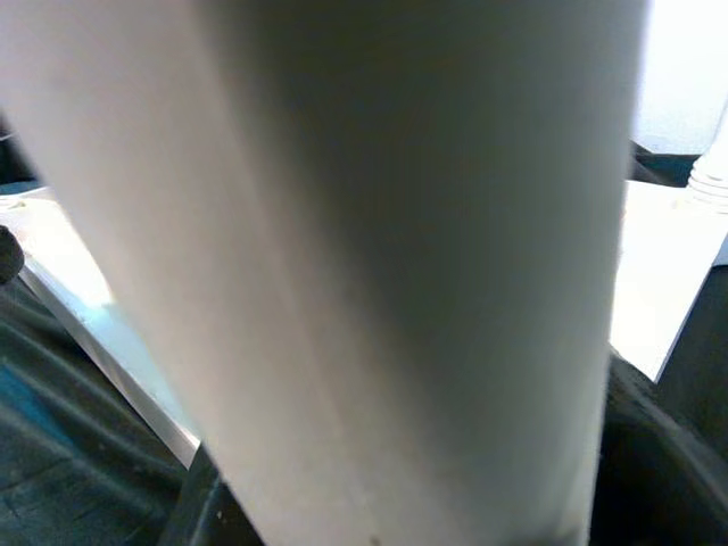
Q1. How far from the camera would you say the surface at (559, 258) is, in centimetres? Just the number.
A1. 5.1

Q2. What depth does the camera see the surface at (408, 199) at, in centimetres? Just the number.
A2. 4.4

Q3. Tell me how far it is between the surface at (559, 258) and the surface at (408, 199). Use centimetres. Just the number.
A3. 1.9

Q4. Tell me the distance between the surface at (594, 93) and the surface at (575, 80). Use centimetres. Just the number.
A4. 0.3

Q5. Estimate the camera's range to the surface at (428, 432). Use centimetres. Just the number.
A5. 5.2

Q6. What's the distance from my viewpoint to the surface at (562, 187), in centimetres? Just the number.
A6. 4.8

